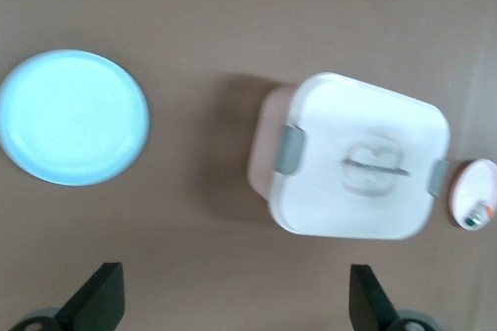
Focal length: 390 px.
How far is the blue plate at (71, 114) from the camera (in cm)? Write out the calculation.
Actual size ≈ 18.5 cm
Edge pixels: (50, 181), (92, 54)
Size in pixels = √((92 − 50)² + (181 − 54)²) = 134 px
Distance = focal length × actual size ÷ size in pixels = 390 × 18.5 ÷ 134 = 53.8 cm
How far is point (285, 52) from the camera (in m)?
0.668
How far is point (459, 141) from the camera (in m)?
0.924
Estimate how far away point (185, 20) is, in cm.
58.2
